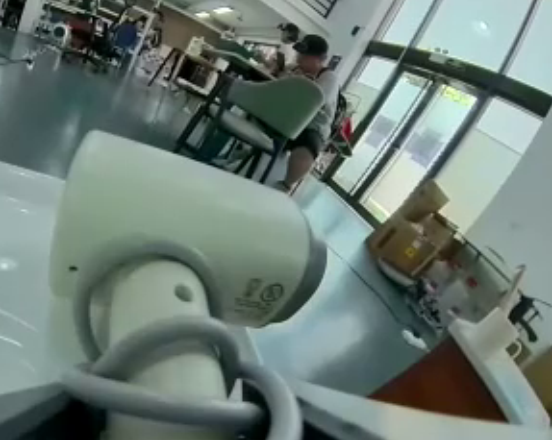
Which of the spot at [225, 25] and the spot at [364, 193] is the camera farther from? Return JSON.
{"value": "spot at [225, 25]"}
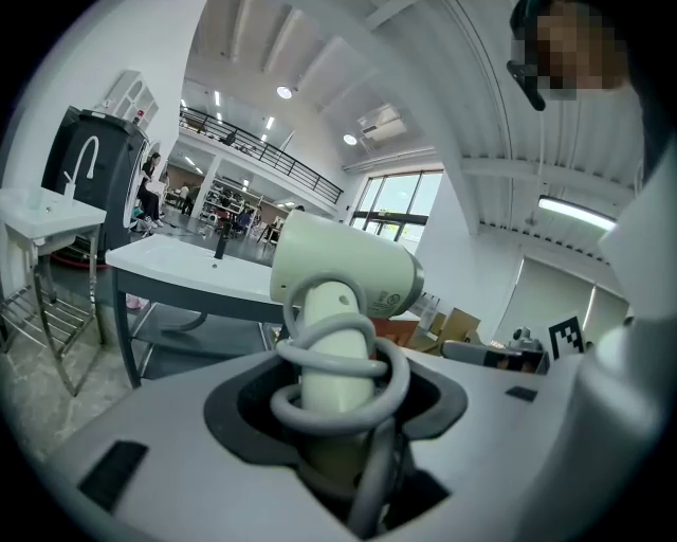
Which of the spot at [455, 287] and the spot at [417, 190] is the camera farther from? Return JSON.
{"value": "spot at [417, 190]"}
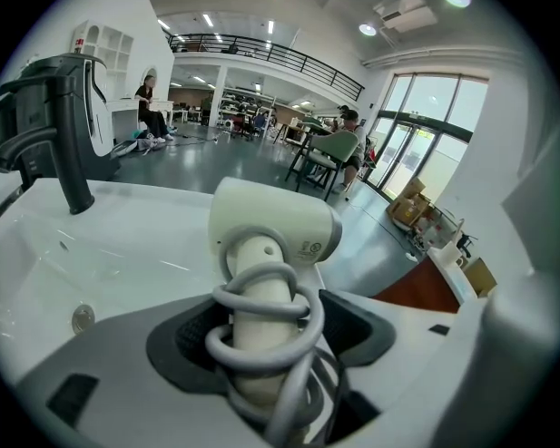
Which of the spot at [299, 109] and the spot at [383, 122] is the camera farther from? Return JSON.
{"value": "spot at [299, 109]"}
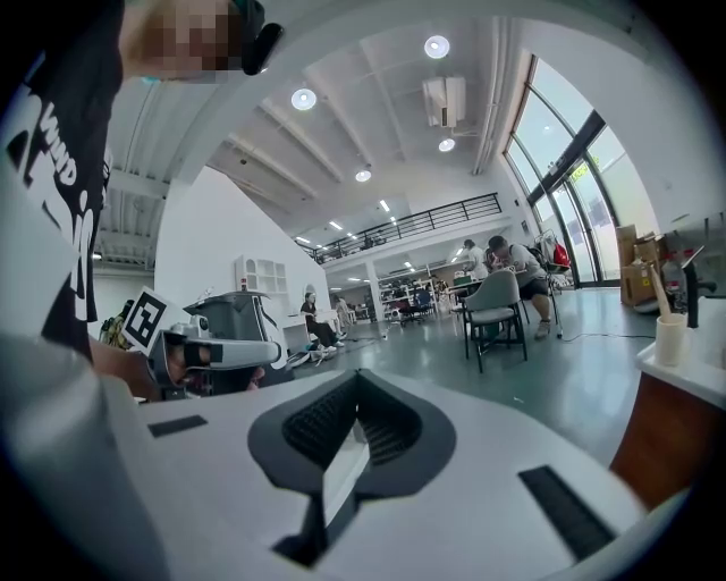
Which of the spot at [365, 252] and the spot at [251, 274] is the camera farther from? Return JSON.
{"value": "spot at [365, 252]"}
